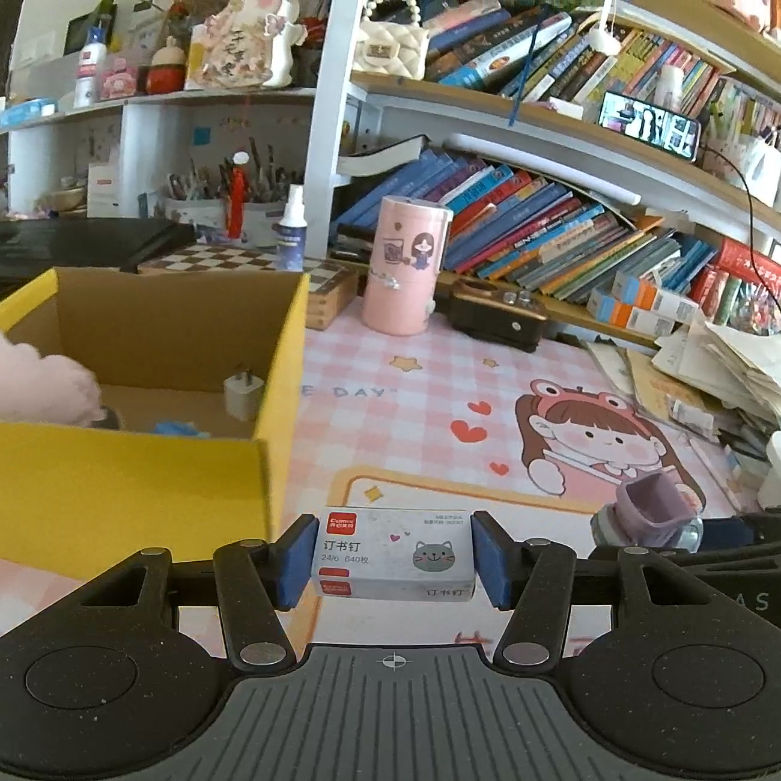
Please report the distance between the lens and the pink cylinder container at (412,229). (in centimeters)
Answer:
47.7 cm, roughly.
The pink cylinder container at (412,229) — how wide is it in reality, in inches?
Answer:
3.2 in wide.
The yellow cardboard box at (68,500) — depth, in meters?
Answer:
The yellow cardboard box at (68,500) sits about 0.165 m away.
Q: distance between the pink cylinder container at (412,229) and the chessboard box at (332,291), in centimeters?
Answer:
The distance is about 12.1 cm.
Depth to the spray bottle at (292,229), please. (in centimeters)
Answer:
It's 48.3 cm away.
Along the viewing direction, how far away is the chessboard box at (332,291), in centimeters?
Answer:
Somewhere near 52.1 cm.
